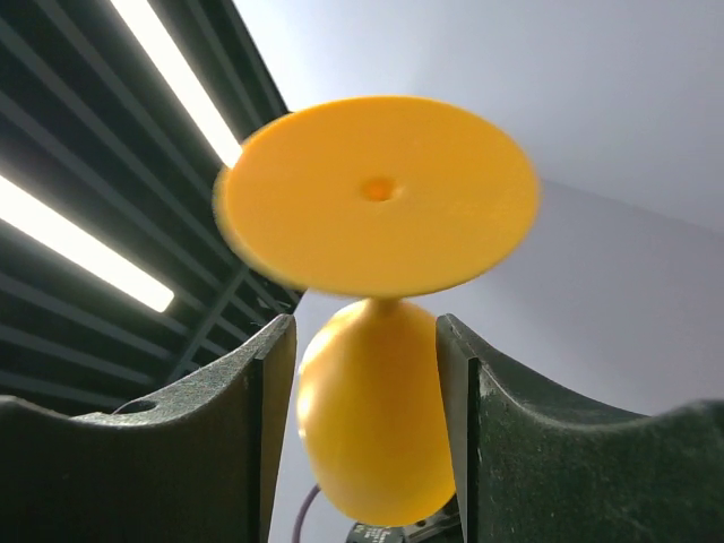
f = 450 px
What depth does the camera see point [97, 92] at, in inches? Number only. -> 61.9
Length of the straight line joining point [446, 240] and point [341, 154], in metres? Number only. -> 0.037
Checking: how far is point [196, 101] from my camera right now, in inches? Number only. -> 76.8
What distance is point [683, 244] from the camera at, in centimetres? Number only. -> 78.8
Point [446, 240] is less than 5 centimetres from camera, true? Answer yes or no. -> no
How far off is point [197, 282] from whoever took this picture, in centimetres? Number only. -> 240.1
